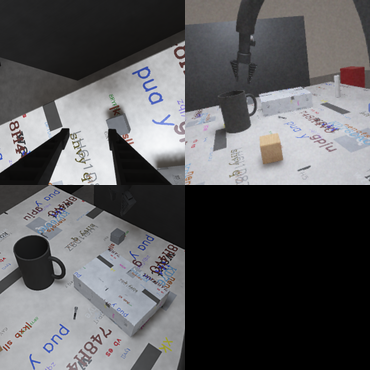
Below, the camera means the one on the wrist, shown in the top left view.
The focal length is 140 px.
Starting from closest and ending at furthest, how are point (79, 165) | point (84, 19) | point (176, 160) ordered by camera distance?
point (176, 160), point (79, 165), point (84, 19)

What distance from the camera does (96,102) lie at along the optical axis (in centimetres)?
25.8

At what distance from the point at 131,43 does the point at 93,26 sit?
358mm

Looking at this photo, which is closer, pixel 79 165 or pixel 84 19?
pixel 79 165

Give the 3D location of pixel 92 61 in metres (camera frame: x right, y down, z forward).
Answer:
(0.000, -0.192, 0.879)

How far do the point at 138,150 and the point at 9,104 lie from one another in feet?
4.773

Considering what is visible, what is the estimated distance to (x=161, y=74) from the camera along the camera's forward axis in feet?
0.733

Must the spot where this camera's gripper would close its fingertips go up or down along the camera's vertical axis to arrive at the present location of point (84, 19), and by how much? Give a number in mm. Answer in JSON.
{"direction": "up", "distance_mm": 301}

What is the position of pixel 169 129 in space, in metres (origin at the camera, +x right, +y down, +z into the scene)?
(0.121, 0.058, 0.215)

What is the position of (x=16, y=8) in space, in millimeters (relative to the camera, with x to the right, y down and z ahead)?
(-196, -217, 369)

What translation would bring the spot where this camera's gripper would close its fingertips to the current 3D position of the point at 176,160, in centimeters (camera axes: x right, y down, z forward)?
(13.3, 5.9, 5.4)

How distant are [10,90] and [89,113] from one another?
54.01 inches

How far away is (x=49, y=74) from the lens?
1.244 meters

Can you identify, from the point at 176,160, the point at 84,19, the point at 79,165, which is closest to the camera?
the point at 176,160

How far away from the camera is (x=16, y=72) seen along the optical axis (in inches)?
54.08

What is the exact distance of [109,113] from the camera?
0.249m

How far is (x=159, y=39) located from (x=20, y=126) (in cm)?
96.3

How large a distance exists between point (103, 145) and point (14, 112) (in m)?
1.346

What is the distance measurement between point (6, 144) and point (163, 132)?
0.332 meters

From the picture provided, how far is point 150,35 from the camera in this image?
0.806 metres

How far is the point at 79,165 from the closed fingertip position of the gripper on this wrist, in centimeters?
14.3

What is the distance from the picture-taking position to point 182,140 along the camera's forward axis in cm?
20.8

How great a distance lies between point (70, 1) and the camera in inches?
15.78

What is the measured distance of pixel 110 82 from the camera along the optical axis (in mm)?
251

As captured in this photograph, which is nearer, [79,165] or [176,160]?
[176,160]
